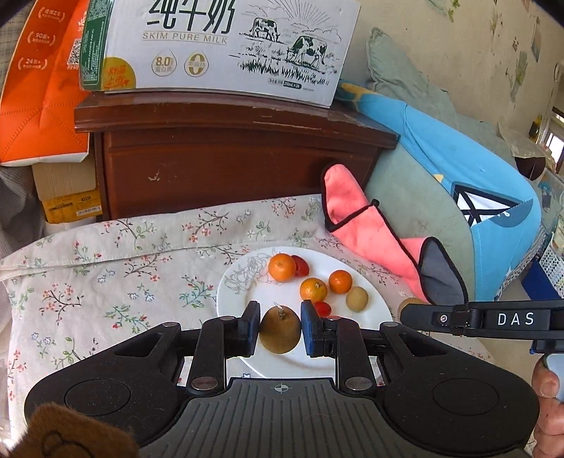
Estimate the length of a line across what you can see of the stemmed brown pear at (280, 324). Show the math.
True size: about 2.6 cm
Endpoints: (277, 354), (283, 305)
Apparent size = sqrt((283 - 277)^2 + (354 - 305)^2) = 49 px
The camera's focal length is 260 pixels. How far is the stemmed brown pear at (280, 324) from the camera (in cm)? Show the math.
Distance = focal length * true size / apparent size = 260 * 2.6 / 49 = 13.8 cm
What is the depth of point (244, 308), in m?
0.259
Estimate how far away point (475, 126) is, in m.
0.884
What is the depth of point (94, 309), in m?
0.212
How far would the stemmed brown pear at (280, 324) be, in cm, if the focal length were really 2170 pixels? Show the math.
Distance = focal length * true size / apparent size = 2170 * 2.6 / 49 = 115.1 cm
